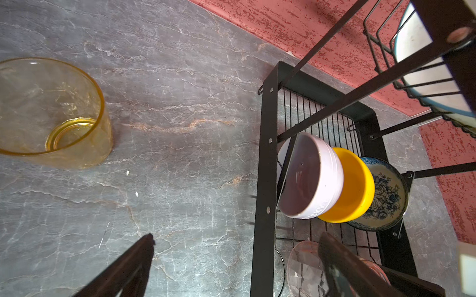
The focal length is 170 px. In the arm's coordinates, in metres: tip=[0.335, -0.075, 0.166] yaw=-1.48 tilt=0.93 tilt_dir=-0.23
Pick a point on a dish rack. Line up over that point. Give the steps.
Dish rack: at (326, 112)
Where the gripper would land: (190, 231)
Gap right in the picture: about 0.103 m
Gap up in the picture: about 0.108 m
Picture right, in the arm's axes = (cos(yaw), sin(yaw)) = (cos(-1.48), sin(-1.48)) = (0.091, -0.996)
Picture up, in the arm's axes = (-sin(yaw), cos(yaw)) = (0.996, 0.091)
Move = gap right * picture right + gap up * picture up = 0.103 * (0.091, -0.996) + 0.108 * (0.996, 0.091) = (0.117, -0.093) m
New position = tip + move = (0.335, -0.075) + (0.117, -0.093) = (0.452, -0.168) m
Distance to move = sqrt(0.117^2 + (-0.093)^2) = 0.149 m
Lined up already (within 0.02 m)? 0.149 >= 0.02, so no
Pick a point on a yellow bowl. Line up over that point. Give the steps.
Yellow bowl: at (351, 206)
Where the gripper would land: (190, 231)
Gap right in the picture: about 0.196 m
Gap up in the picture: about 0.027 m
Picture right, in the arm's axes = (cos(yaw), sin(yaw)) = (cos(-1.48), sin(-1.48)) = (0.091, -0.996)
Picture up, in the arm's axes = (-sin(yaw), cos(yaw)) = (0.996, 0.091)
Move = gap right * picture right + gap up * picture up = 0.196 * (0.091, -0.996) + 0.027 * (0.996, 0.091) = (0.045, -0.193) m
New position = tip + move = (0.335, -0.075) + (0.045, -0.193) = (0.380, -0.268) m
Distance to move = sqrt(0.045^2 + (-0.193)^2) = 0.198 m
Lined up already (within 0.02 m)? 0.198 >= 0.02, so no
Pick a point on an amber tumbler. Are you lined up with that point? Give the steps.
Amber tumbler: at (55, 124)
Where the gripper would land: (190, 231)
Gap right in the picture: about -0.172 m
Gap up in the picture: about 0.115 m
Picture right, in the arm's axes = (cos(yaw), sin(yaw)) = (cos(-1.48), sin(-1.48)) = (0.091, -0.996)
Picture up, in the arm's axes = (-sin(yaw), cos(yaw)) = (0.996, 0.091)
Move = gap right * picture right + gap up * picture up = -0.172 * (0.091, -0.996) + 0.115 * (0.996, 0.091) = (0.099, 0.182) m
New position = tip + move = (0.335, -0.075) + (0.099, 0.182) = (0.434, 0.107) m
Distance to move = sqrt(0.099^2 + 0.182^2) = 0.207 m
Lined up (within 0.02 m)? 0.207 >= 0.02, so no
